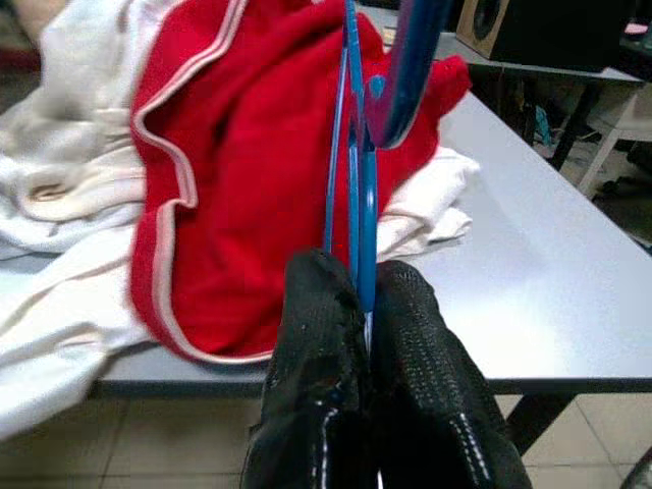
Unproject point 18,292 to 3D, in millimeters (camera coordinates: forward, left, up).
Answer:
(193, 146, -24)

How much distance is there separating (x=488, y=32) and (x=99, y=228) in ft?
2.97

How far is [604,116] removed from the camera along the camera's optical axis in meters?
0.97

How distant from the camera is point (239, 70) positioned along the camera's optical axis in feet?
0.88

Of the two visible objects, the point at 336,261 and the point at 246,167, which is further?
the point at 246,167

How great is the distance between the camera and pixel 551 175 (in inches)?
17.36

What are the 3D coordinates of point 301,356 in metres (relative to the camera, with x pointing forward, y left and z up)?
(0.061, 0.004, -0.017)

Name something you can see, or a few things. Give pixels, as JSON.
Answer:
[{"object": "blue wire", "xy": [351, 153]}]

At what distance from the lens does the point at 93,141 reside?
0.895 feet

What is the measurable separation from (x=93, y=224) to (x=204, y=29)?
0.506ft

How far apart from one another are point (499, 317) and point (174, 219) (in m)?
0.20

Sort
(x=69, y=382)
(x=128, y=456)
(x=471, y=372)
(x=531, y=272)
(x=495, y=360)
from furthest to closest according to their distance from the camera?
(x=128, y=456) → (x=531, y=272) → (x=495, y=360) → (x=69, y=382) → (x=471, y=372)

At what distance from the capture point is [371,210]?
0.276ft

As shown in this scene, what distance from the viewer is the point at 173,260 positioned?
0.20 m

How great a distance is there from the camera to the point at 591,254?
1.094 ft

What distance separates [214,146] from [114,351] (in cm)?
13.6

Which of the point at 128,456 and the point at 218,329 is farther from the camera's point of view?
the point at 128,456

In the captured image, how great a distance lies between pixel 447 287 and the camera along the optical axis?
0.907ft
